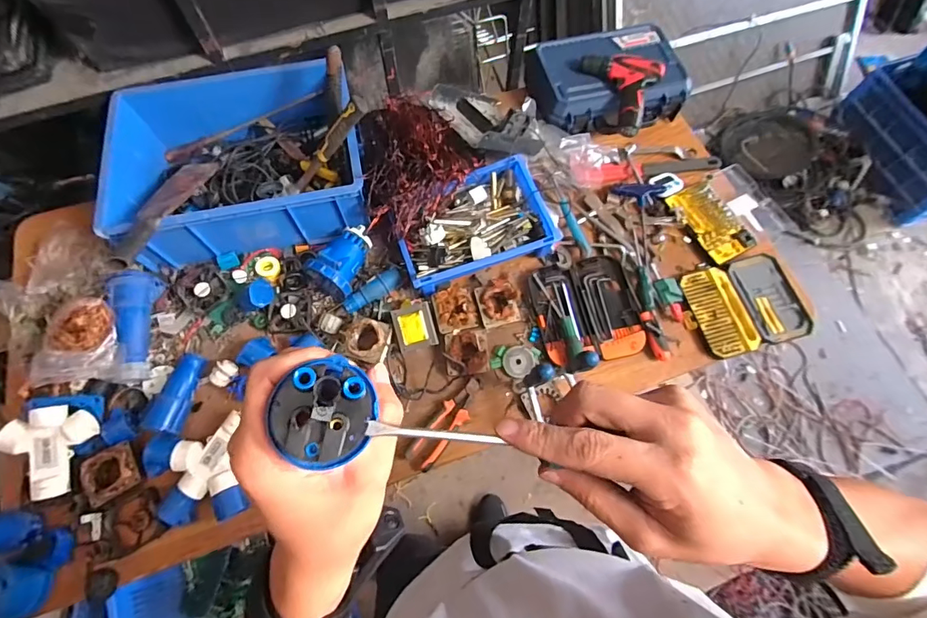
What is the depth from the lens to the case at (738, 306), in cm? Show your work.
Edges: (694, 322), (797, 291)
True span across the view ≈ 22.7 cm
Span in pixels = √((797 - 694)² + (322 - 291)²) = 108 px
Focal length ≈ 440 px
Distance from the camera = focal length × true span / span in pixels = 440 × 22.7 / 108 = 92.5 cm
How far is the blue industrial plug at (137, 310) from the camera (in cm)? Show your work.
Edges: (142, 271), (121, 362)
True span across the view ≈ 17.7 cm
Span in pixels = √((142 - 121)² + (362 - 271)²) = 93 px
Distance from the camera = focal length × true span / span in pixels = 440 × 17.7 / 93 = 83.7 cm
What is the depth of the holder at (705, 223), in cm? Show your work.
Edges: (684, 188), (739, 255)
True span across the view ≈ 19.8 cm
Span in pixels = √((739 - 684)² + (255 - 188)²) = 87 px
Distance from the camera = focal length × true span / span in pixels = 440 × 19.8 / 87 = 100.1 cm
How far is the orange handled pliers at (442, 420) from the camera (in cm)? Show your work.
Edges: (480, 381), (411, 466)
True span across the view ≈ 20.5 cm
Span in pixels = √((480 - 411)² + (466 - 381)²) = 109 px
Distance from the camera = focal length × true span / span in pixels = 440 × 20.5 / 109 = 82.8 cm
